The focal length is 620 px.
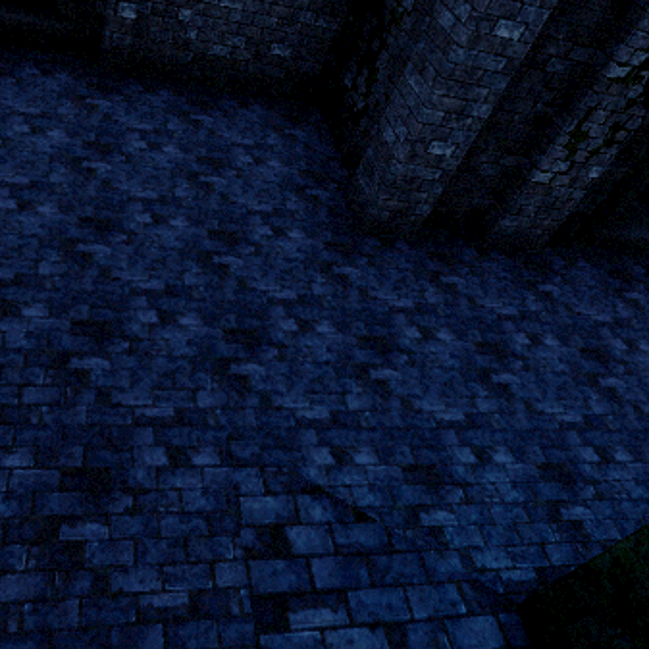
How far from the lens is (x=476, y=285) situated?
8.30m

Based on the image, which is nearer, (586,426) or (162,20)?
(586,426)

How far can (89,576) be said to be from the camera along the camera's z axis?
173 inches

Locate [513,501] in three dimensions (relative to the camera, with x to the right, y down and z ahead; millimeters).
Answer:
(1679, 1570, 6252)

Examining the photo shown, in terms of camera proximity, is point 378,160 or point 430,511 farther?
point 378,160

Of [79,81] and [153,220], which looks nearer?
[153,220]

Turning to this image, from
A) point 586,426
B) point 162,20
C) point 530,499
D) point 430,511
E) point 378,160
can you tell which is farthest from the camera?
point 162,20

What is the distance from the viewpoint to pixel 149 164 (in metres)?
7.55

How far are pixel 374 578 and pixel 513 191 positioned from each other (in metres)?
5.33

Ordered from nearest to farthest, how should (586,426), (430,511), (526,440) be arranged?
(430,511) < (526,440) < (586,426)

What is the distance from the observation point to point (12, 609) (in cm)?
408

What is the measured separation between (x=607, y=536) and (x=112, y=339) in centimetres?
493

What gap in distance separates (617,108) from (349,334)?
4187 millimetres

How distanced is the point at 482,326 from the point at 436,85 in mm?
2898

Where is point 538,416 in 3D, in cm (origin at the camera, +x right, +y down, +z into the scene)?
(220, 91, 712)

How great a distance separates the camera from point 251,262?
7.05m

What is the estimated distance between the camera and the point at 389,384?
21.7ft

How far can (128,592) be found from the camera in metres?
4.43

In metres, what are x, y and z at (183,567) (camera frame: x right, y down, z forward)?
(-1.06, 1.75, 4.69)

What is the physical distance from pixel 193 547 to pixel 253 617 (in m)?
0.63

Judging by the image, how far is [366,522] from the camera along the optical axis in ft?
18.1

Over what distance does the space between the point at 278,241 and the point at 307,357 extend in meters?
1.73

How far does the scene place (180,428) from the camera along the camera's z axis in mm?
5373
